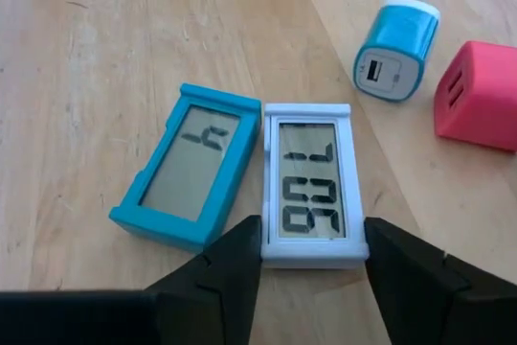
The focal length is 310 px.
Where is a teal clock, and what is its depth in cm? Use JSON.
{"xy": [174, 209], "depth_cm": 10.7}
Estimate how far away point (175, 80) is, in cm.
14.8
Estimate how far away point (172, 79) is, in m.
0.148
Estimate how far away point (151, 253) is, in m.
0.111
